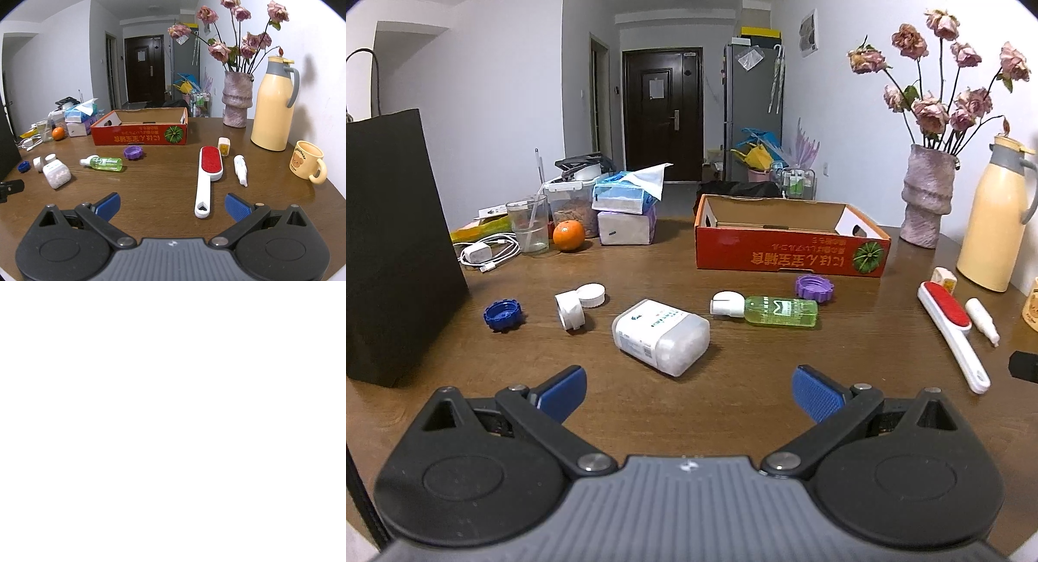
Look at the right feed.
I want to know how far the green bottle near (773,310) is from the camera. It's 37.7 cm away.
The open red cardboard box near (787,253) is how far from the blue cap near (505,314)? Just about 43.3 cm.
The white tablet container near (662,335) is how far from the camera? 30.9 cm or so.
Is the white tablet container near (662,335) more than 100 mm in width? no
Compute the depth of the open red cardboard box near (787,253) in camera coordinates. The depth is 50.0 cm.
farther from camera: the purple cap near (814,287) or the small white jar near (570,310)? The purple cap is more distant.
